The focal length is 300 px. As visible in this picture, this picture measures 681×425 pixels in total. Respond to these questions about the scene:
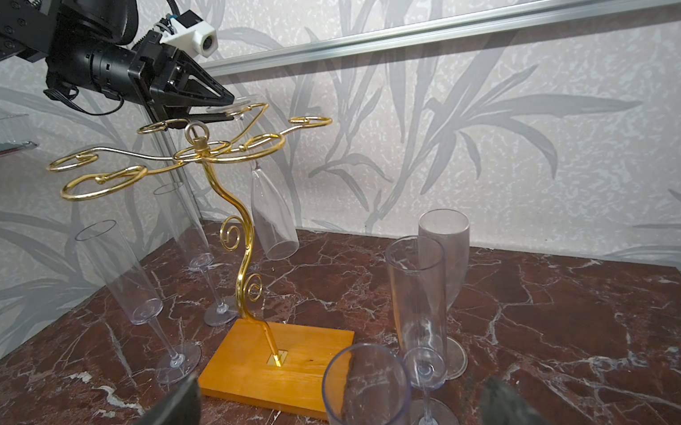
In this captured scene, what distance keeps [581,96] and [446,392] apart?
1.569 ft

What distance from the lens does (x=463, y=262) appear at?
13.06 inches

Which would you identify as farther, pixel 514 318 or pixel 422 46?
pixel 422 46

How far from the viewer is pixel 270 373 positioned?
425 millimetres

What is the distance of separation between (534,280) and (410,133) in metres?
0.340

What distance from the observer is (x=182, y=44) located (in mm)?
399

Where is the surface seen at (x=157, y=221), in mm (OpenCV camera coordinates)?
(-549, 26, 895)

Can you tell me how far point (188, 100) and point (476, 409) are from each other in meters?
0.501

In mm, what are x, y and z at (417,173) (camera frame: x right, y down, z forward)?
(165, -77, 656)

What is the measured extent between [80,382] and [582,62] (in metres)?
0.934

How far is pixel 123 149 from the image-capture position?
799mm

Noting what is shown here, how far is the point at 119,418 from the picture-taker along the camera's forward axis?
0.419m

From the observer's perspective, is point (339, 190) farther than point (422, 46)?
Yes

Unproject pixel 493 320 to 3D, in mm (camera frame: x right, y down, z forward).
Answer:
(237, 158, 468)

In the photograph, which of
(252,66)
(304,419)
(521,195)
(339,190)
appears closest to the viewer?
(304,419)

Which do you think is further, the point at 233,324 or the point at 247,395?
the point at 233,324

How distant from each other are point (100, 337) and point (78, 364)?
56mm

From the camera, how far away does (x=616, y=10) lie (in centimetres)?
41.0

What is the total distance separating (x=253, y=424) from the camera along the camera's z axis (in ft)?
1.267

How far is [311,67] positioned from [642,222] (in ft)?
2.207

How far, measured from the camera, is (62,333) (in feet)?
1.939

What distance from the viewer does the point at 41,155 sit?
25.55 inches

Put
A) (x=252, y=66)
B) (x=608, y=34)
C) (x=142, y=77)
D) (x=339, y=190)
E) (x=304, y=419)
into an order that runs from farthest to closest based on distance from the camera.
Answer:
(x=339, y=190) → (x=252, y=66) → (x=608, y=34) → (x=304, y=419) → (x=142, y=77)
